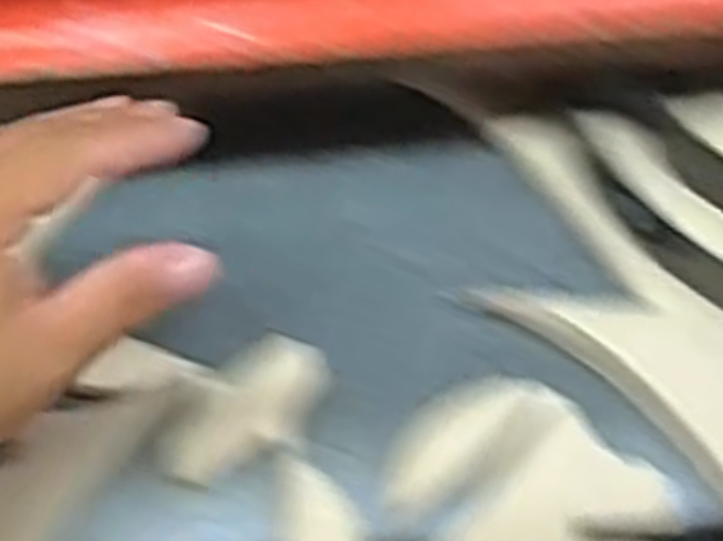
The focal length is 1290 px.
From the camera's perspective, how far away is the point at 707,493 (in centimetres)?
50.3

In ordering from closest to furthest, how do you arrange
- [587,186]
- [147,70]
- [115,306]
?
[115,306] < [147,70] < [587,186]

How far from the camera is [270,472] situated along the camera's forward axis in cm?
48.7

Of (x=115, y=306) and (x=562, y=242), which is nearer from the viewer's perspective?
(x=115, y=306)

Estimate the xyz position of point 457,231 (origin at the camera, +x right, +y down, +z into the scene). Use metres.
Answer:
(0.039, -0.016, 0.545)

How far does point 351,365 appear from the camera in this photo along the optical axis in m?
0.547

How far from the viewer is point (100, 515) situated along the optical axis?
1.564ft

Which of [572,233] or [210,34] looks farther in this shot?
[572,233]

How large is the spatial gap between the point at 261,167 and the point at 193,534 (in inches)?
6.20

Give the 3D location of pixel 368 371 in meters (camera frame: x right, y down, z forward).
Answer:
(0.003, 0.043, 0.547)

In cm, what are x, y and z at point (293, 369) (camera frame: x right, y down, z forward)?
(-2.7, 3.8, 49.9)

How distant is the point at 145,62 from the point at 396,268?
0.475 feet

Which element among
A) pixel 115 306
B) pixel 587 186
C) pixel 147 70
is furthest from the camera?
pixel 587 186

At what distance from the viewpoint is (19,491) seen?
1.549 feet

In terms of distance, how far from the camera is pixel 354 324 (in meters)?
0.548

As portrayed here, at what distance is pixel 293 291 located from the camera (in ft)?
1.792

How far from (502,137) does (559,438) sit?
5.03 inches

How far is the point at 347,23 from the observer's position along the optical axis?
467 millimetres

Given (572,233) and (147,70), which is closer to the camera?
(147,70)

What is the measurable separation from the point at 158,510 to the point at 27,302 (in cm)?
15.0

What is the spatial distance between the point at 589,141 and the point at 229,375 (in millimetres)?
171

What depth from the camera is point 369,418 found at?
545 mm
